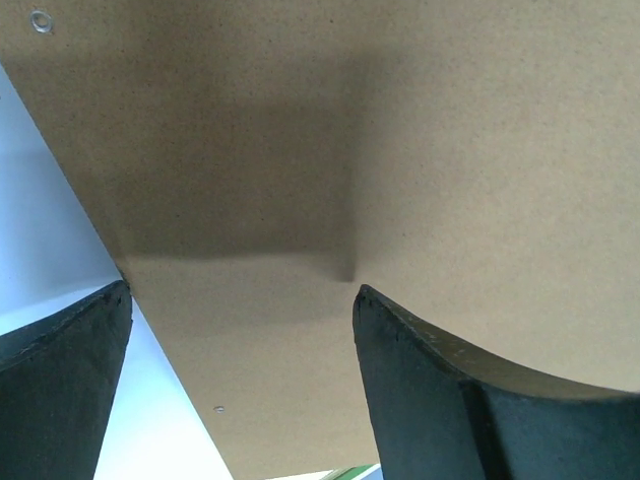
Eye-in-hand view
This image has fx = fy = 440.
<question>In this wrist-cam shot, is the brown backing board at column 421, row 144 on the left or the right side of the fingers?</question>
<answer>Right</answer>
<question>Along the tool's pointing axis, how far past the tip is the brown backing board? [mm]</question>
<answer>20 millimetres</answer>
